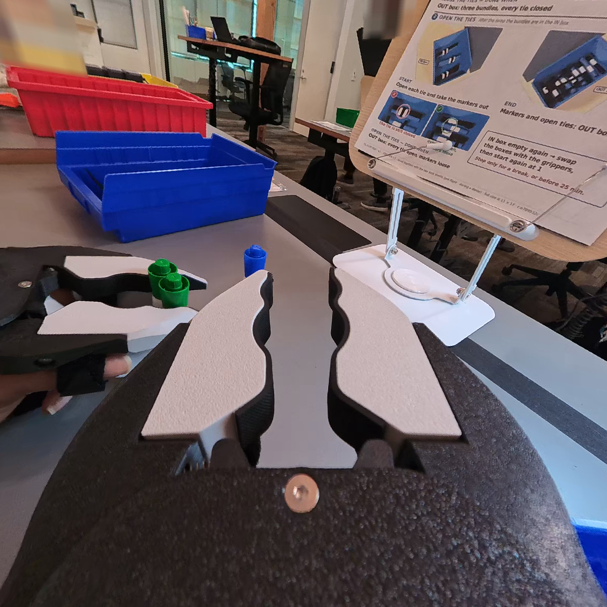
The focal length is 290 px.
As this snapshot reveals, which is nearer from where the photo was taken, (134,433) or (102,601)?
(102,601)

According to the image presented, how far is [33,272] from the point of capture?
171mm

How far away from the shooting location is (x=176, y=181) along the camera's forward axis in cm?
40.2

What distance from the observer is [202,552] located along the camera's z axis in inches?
1.75

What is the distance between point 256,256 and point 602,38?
13.83 inches

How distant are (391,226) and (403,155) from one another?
4.66 inches

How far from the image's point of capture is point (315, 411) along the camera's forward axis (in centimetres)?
26.7

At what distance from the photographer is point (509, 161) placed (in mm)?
288

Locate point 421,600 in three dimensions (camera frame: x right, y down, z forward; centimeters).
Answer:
(1.6, 4.0, 4.1)

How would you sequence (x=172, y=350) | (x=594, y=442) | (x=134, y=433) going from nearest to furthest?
(x=134, y=433), (x=172, y=350), (x=594, y=442)

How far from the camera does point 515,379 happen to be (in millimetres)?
342

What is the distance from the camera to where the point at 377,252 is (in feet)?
1.723

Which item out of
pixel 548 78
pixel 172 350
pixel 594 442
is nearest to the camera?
pixel 172 350

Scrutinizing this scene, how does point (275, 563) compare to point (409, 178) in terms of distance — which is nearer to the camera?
point (275, 563)

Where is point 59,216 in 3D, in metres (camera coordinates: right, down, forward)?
(-0.379, -0.136, 0.440)

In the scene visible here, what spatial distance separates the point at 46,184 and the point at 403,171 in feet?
2.019

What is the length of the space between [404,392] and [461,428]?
1.4 centimetres

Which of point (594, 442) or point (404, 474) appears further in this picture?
point (594, 442)

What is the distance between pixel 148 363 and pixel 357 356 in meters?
0.058

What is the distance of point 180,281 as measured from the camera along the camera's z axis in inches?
7.49

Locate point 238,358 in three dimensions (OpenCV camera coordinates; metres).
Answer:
(-0.019, 0.015, 0.082)

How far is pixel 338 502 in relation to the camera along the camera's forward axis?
0.050 meters

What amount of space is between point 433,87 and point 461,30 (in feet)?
0.187
